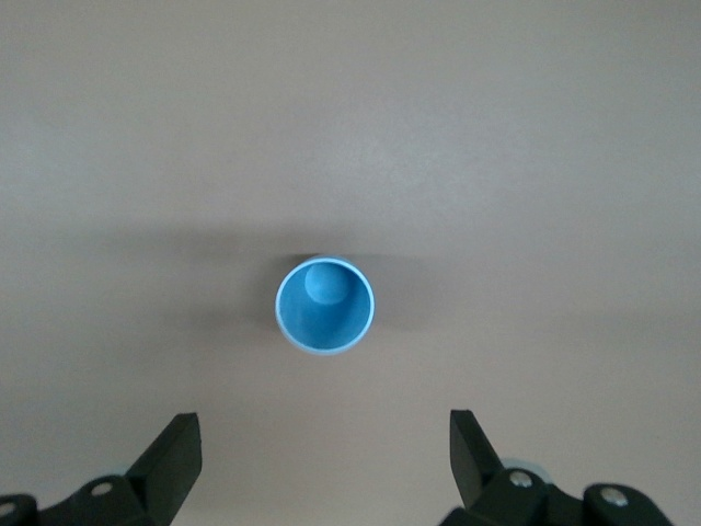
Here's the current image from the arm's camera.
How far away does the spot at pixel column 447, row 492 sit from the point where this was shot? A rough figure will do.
The camera is 18 inches from the spot at pixel column 447, row 492.
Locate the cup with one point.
column 325, row 308
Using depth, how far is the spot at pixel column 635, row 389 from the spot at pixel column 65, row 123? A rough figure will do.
approx 25 inches
